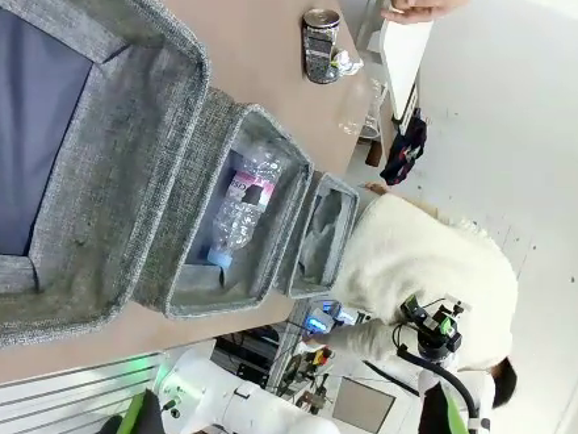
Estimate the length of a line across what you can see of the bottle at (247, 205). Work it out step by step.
Real span: about 5.2 cm
Opposite edges: (226, 197), (262, 212)
Span in pixels = sqrt((262 - 226)^2 + (212 - 197)^2) = 39 px
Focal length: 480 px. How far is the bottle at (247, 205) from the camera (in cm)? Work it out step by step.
Distance from the camera = focal length * real span / span in pixels = 480 * 5.2 / 39 = 64.0 cm
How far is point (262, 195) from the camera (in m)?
0.59
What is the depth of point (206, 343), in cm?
111.0
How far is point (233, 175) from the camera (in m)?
0.60
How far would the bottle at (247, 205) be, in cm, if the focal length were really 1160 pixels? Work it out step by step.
Distance from the camera = focal length * real span / span in pixels = 1160 * 5.2 / 39 = 154.7 cm
